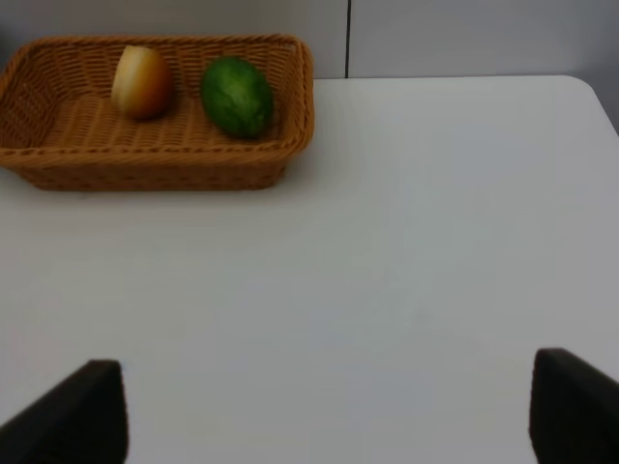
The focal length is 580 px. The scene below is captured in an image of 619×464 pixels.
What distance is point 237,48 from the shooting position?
62.1cm

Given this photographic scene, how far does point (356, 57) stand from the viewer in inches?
26.19

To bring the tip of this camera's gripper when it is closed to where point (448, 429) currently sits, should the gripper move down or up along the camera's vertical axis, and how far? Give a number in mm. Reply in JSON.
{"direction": "down", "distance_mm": 96}

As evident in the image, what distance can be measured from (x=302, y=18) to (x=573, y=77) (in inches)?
12.71

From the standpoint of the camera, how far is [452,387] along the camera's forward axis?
1.335 feet

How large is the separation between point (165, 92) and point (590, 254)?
42.7cm

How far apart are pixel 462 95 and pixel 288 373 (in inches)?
15.86

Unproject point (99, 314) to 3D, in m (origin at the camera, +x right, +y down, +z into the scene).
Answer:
(-0.161, 0.061, 0.453)

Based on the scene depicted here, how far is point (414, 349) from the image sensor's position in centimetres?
42.8

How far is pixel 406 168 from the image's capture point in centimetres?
57.3

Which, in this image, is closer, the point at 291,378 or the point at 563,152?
the point at 291,378

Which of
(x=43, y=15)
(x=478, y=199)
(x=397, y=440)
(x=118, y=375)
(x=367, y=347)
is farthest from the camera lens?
(x=43, y=15)

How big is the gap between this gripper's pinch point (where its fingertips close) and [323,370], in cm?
30.4

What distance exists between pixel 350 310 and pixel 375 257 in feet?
0.20

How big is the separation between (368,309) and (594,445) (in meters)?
0.36

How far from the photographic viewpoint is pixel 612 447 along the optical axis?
0.09 meters

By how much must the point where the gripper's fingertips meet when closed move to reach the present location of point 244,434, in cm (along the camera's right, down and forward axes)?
(-4.6, 9.9, 26.5)

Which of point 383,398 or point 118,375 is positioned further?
point 383,398

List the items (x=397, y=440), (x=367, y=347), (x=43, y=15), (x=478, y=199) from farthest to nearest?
1. (x=43, y=15)
2. (x=478, y=199)
3. (x=367, y=347)
4. (x=397, y=440)

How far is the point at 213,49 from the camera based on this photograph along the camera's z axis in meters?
0.62

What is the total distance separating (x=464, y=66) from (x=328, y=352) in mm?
410

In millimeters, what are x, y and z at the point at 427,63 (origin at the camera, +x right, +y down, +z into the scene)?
(138, -198, 672)

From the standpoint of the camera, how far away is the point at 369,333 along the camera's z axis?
43.7 centimetres

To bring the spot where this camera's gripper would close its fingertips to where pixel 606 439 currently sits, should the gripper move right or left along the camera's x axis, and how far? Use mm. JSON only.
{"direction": "right", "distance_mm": 43}

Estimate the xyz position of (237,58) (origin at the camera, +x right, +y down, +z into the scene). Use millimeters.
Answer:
(-69, -175, 575)

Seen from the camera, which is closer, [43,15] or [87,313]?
[87,313]

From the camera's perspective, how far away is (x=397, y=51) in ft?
2.17
